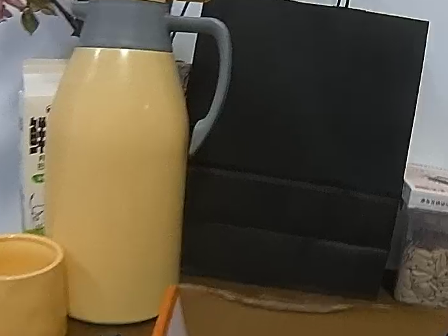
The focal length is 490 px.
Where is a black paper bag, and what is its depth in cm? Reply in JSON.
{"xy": [307, 146], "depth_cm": 53.8}
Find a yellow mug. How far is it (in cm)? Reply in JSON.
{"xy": [8, 297], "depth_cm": 33.5}
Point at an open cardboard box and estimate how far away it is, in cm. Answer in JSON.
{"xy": [274, 322], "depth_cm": 39.5}
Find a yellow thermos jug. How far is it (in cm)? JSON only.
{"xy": [121, 173], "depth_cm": 39.9}
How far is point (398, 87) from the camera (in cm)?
50.7
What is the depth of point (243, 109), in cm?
53.4
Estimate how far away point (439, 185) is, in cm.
52.1
